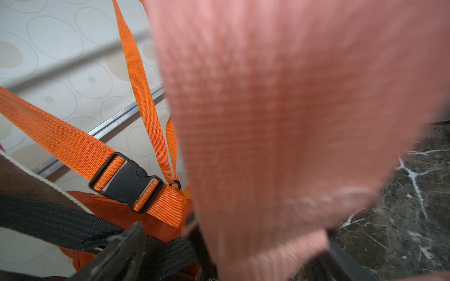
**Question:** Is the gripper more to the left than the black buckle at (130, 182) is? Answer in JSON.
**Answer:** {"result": false}

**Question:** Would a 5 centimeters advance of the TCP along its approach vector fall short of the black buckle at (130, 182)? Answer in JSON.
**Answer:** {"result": true}

